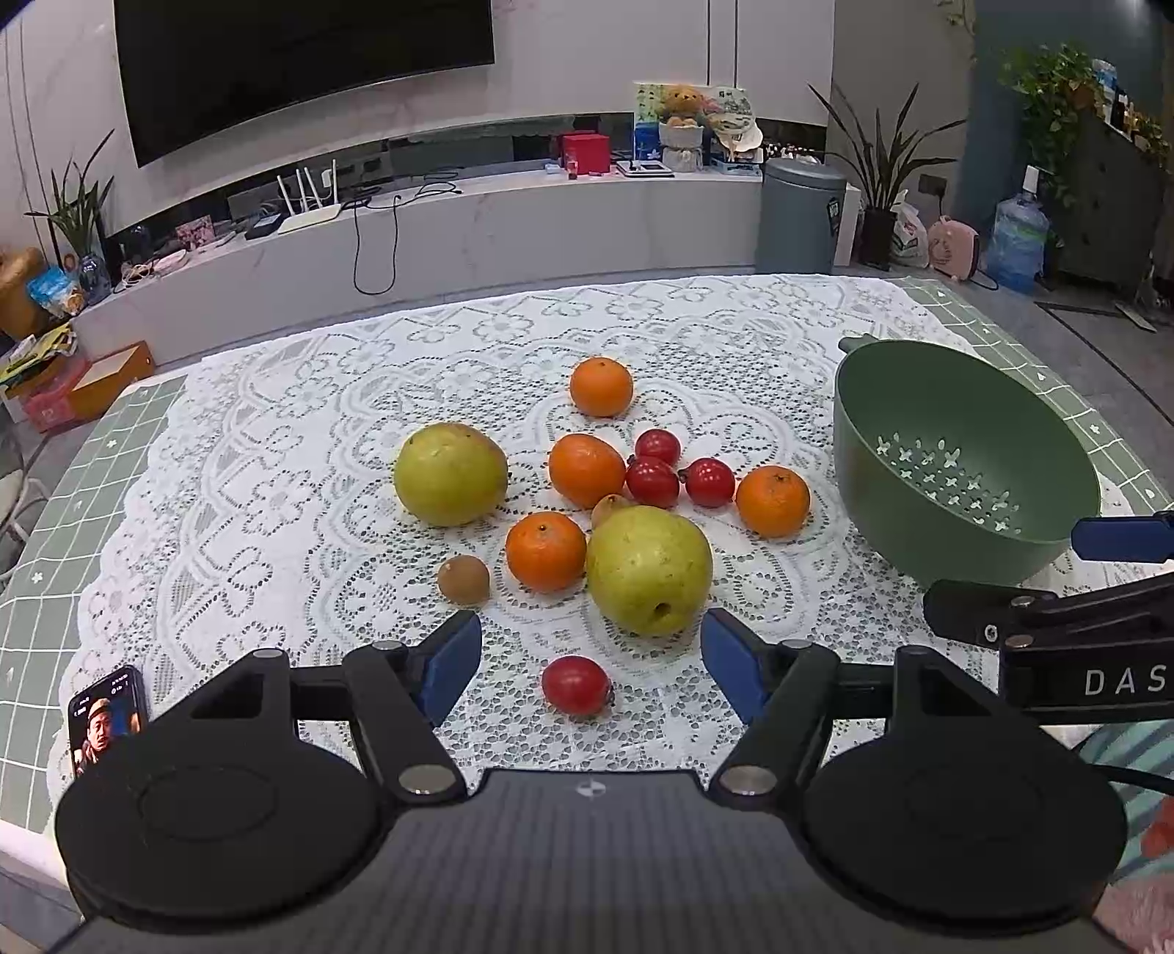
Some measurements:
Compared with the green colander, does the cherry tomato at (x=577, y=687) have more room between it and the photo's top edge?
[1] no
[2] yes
[2] yes

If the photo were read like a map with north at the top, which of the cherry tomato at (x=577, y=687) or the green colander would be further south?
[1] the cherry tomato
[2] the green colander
[1] the cherry tomato

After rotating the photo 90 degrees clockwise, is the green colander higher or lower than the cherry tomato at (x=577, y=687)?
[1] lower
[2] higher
[1] lower

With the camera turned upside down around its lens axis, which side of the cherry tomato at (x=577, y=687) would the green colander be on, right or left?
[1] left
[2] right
[1] left

